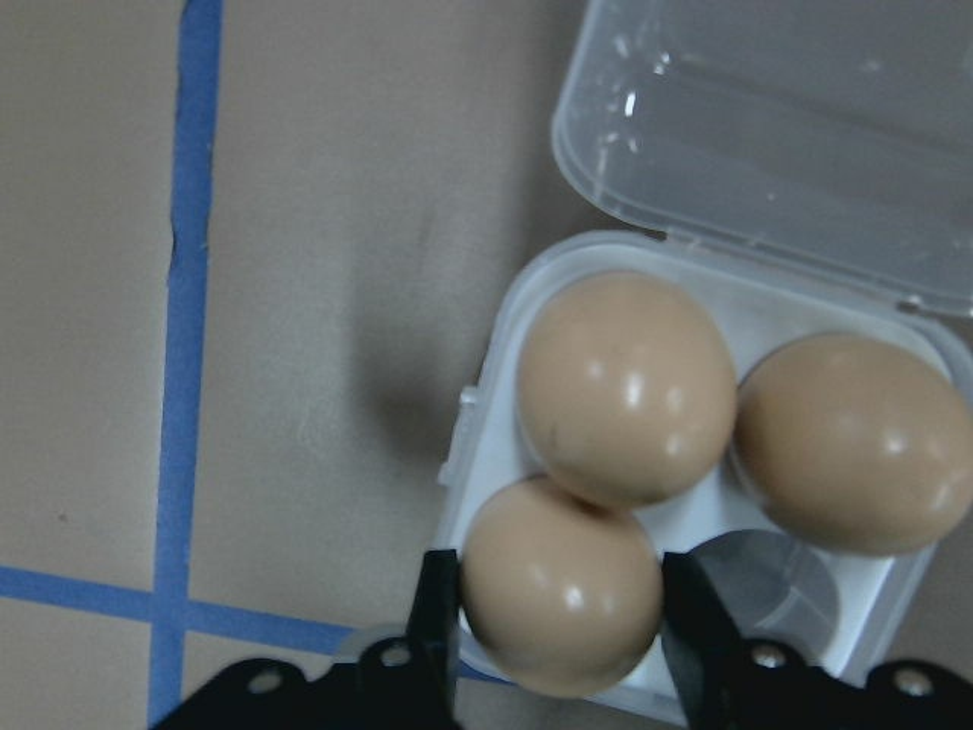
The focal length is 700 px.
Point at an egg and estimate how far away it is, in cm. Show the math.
Location: (560, 604)
Edge pixels: (463, 552), (654, 634)
Apparent size = sqrt((654 - 463)^2 + (634 - 552)^2) = 208 px
Actual size: about 3.9 cm
Distance from the camera = focal length * actual size / apparent size = 700 * 3.9 / 208 = 13.1 cm
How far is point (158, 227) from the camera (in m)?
0.178
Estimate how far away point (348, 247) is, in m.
0.177
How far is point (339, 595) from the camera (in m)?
0.199
